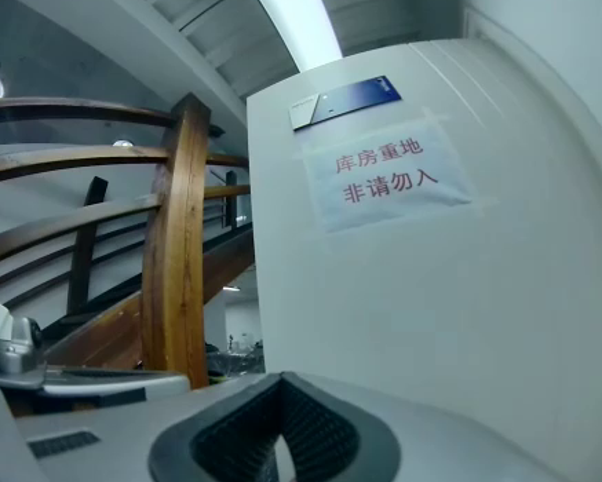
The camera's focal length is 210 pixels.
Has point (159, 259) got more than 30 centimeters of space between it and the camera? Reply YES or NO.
YES.

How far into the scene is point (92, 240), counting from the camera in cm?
120.0 centimeters.

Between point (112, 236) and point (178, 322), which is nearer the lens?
Point (178, 322).

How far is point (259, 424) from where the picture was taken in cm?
7.2 centimeters.

